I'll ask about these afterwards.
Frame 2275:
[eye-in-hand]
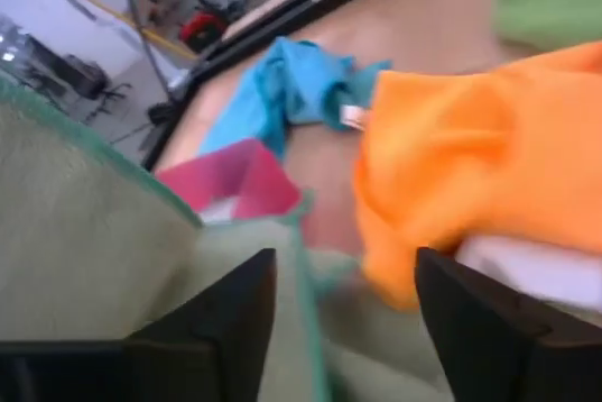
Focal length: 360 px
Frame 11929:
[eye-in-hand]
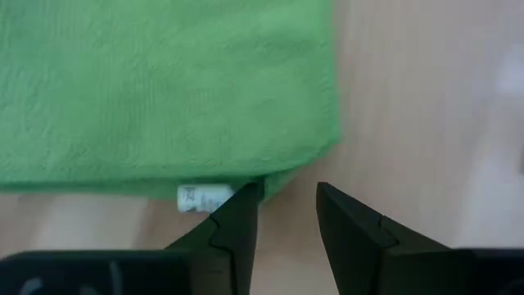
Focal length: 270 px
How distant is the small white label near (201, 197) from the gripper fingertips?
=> ~3.5 cm
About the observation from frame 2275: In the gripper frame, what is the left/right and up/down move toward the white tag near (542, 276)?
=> right 7.8 cm and down 1.9 cm
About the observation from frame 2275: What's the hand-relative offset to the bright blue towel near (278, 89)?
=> left 4.7 cm, up 3.9 cm and forward 28.0 cm
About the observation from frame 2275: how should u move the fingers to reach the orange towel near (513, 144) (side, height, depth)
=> right 8.0 cm, up 2.5 cm and forward 6.7 cm
